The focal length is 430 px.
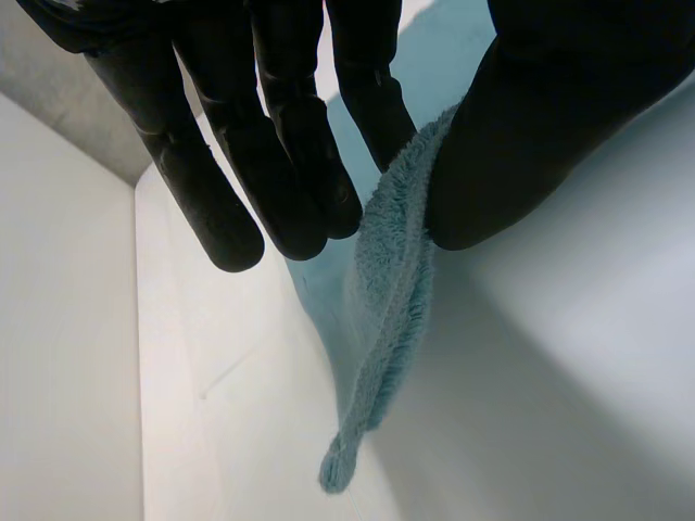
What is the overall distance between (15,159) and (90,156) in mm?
170

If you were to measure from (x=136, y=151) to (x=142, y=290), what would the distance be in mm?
312

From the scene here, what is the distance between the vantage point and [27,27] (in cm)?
57.4

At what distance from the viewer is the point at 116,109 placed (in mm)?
666

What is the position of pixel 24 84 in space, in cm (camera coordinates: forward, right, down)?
(60.4, -46.3, -25.8)

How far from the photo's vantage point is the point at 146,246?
572mm

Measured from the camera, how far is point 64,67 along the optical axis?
61.1 centimetres

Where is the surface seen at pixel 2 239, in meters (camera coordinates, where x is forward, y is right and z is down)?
(0.412, -0.338, -0.024)

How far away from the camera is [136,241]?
0.602 m

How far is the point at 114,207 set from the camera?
611 millimetres

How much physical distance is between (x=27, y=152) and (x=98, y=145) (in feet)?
0.501

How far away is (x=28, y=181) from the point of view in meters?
0.499

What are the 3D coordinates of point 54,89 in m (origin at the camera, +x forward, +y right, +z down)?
(0.622, -0.432, -0.257)

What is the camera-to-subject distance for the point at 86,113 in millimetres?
653

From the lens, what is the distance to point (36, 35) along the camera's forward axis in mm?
582
